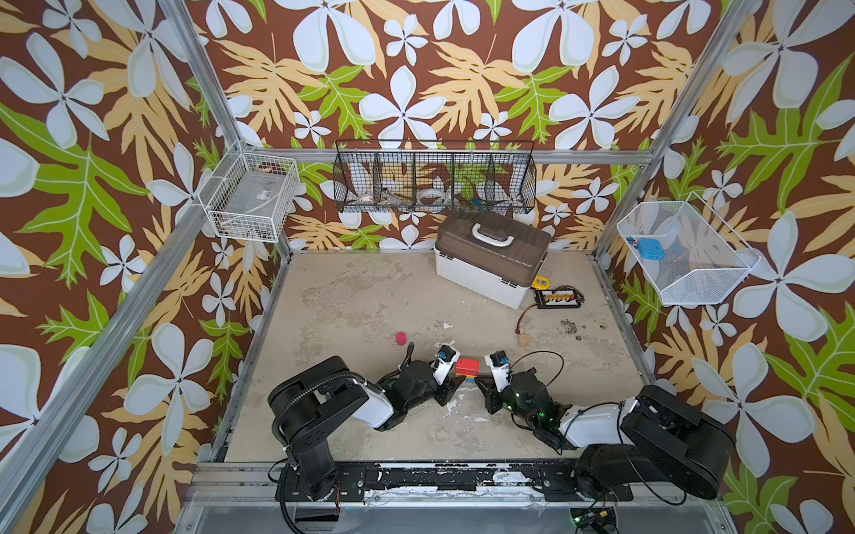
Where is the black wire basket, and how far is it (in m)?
(376, 175), 0.980 m
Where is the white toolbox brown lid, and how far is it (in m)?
(494, 256), 0.964 m
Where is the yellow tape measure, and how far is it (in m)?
(541, 282), 1.112 m
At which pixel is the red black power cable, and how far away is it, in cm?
(517, 331), 100.9 cm
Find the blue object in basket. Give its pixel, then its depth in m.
(651, 248), 0.872 m
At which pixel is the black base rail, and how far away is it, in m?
(555, 481), 0.755 m
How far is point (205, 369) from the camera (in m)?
0.813
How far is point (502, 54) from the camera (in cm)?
76.3
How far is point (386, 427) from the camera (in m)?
0.685
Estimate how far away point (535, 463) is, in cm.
78.6
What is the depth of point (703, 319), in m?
0.792
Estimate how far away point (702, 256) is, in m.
0.797
